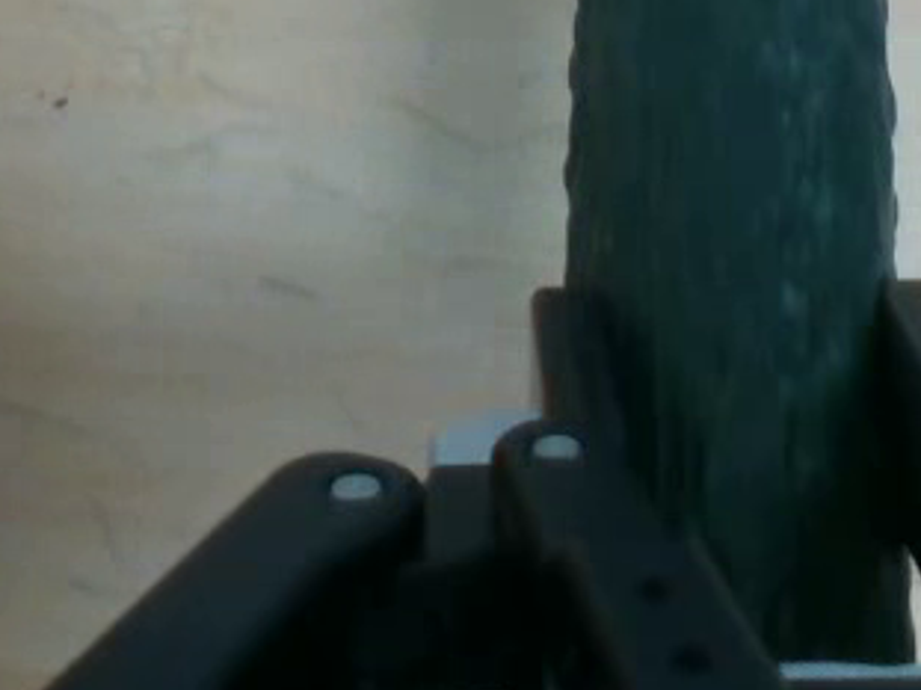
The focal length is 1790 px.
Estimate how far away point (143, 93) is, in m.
0.309
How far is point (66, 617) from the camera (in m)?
0.284
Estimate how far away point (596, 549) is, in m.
0.126
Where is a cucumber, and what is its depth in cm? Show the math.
Position in the image: (729, 37)
Endpoints: (571, 70), (888, 63)
Span in the image = √((888 − 571)² + (70 − 63)²) = 317 px
True span ≈ 3.5 cm
Distance from the camera = focal length × true span / span in the image = 1790 × 3.5 / 317 = 19.8 cm
